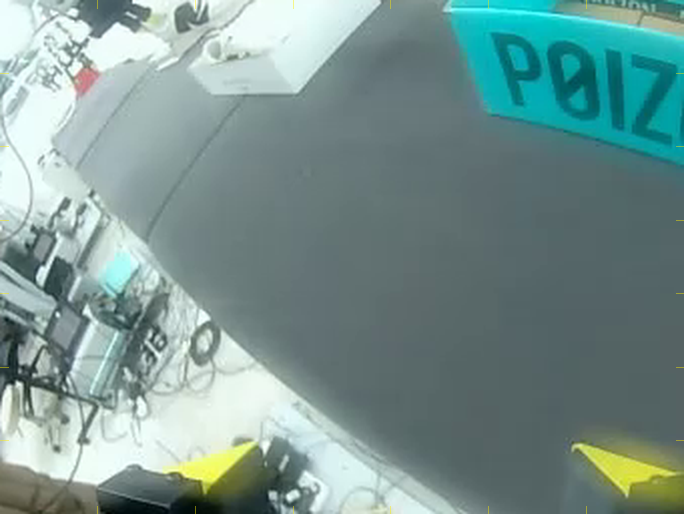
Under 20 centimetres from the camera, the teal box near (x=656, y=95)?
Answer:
No.
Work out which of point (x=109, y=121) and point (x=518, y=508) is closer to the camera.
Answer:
Point (x=518, y=508).
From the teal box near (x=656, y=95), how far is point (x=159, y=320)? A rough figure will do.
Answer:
219 centimetres.
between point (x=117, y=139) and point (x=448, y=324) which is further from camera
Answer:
Point (x=117, y=139).
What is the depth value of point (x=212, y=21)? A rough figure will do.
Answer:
68 centimetres.
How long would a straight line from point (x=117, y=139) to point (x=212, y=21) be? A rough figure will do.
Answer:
92 centimetres.
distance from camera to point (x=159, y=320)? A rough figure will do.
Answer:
203 centimetres.
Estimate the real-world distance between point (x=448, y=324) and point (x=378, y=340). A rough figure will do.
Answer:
8 centimetres.
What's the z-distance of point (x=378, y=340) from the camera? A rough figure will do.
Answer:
42 centimetres.
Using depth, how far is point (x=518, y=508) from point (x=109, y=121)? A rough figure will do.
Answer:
203 centimetres.
